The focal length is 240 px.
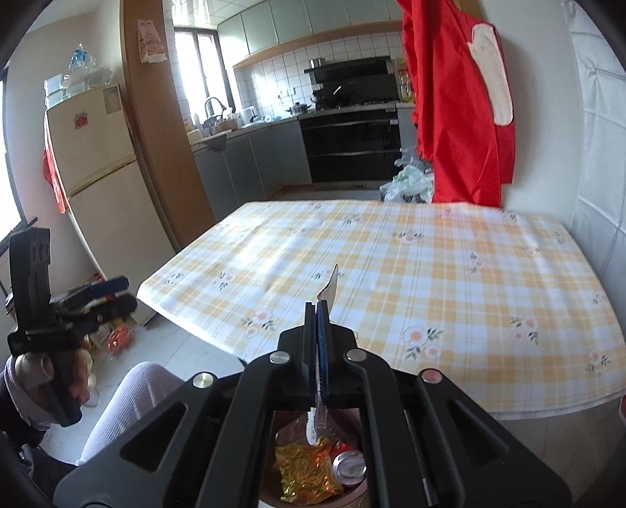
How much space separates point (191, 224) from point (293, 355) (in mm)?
1495

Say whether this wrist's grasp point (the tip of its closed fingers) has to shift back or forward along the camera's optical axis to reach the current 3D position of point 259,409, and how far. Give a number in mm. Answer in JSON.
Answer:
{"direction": "back", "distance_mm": 75}

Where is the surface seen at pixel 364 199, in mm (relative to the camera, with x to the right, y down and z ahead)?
(430, -440, 2003)

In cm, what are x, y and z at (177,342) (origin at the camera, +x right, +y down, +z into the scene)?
(-68.5, 46.3, 101.5)

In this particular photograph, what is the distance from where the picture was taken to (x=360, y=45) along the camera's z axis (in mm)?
1776

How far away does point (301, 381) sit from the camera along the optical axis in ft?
0.240

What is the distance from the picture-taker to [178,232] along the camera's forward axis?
1.284 meters

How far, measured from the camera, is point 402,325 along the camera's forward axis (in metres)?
0.349

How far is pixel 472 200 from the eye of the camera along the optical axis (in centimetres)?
59.6

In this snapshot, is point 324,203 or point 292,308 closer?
point 292,308

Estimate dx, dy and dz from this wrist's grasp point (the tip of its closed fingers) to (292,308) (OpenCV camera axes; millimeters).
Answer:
(-40, 68, 301)

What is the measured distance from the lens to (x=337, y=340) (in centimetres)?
9.6

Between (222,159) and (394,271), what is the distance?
1.630 metres

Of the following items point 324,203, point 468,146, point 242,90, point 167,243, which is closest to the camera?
point 468,146

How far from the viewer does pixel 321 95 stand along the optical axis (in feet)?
6.404

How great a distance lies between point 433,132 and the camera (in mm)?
549

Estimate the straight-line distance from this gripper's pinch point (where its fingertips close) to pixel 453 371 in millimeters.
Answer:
262

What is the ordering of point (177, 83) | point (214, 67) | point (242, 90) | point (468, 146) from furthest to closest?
point (242, 90)
point (214, 67)
point (177, 83)
point (468, 146)

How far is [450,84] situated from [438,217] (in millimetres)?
374

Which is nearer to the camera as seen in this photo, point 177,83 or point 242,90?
point 177,83

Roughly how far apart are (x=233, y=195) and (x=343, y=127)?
110.7 centimetres

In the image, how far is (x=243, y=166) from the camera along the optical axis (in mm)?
1872

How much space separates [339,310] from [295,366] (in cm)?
33.3

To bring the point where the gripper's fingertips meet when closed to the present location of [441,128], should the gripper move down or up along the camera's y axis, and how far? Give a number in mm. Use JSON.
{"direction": "up", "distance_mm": 364}

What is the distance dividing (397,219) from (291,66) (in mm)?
2573

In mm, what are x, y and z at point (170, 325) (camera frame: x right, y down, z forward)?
(-795, 418, 1123)

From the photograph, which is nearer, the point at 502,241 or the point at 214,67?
the point at 502,241
